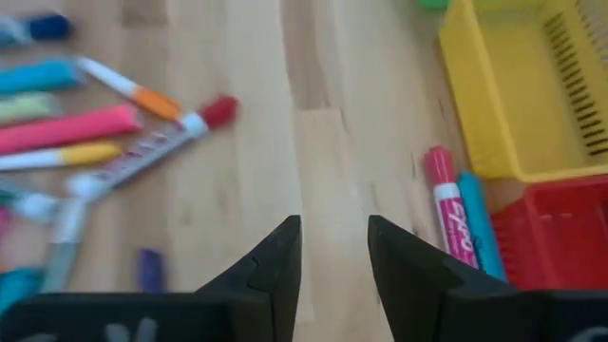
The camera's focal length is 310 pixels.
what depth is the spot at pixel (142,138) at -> 22.8 centimeters.
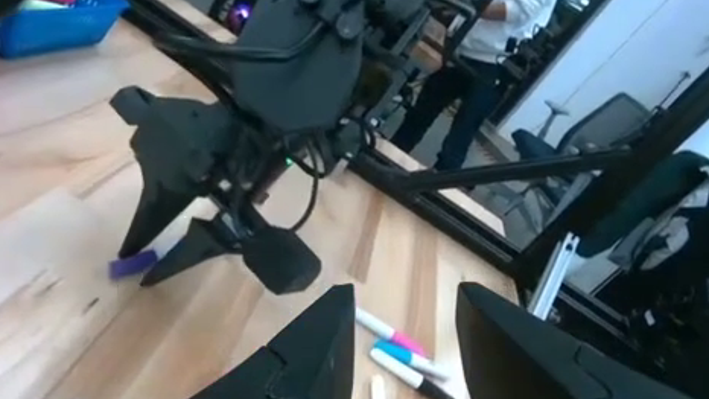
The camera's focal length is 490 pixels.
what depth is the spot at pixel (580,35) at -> 426.5 centimeters.
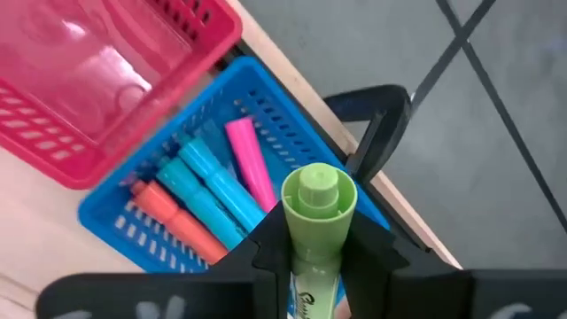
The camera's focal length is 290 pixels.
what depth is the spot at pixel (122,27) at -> 17.3 centimeters.
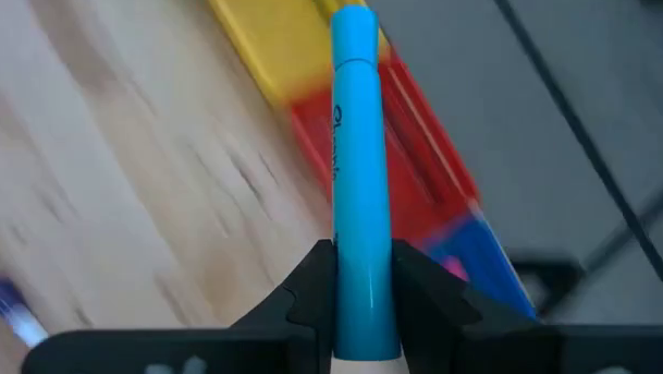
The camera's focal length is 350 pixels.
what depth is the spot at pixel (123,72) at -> 29.0 centimeters.
